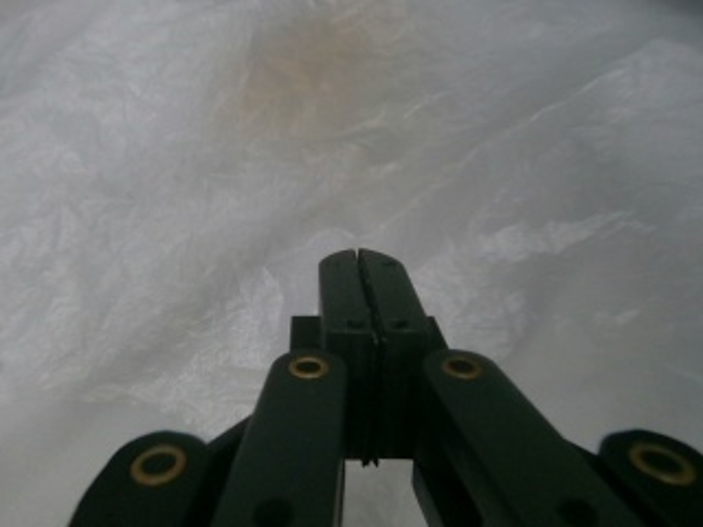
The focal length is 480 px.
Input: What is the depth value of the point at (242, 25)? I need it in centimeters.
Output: 26.6 cm
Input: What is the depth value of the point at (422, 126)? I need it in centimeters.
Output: 24.2 cm
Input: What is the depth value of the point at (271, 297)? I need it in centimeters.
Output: 17.9 cm
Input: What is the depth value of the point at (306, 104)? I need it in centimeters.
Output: 23.8 cm
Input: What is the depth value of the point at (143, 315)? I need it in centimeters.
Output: 16.8 cm
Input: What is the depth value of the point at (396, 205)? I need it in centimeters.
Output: 21.2 cm
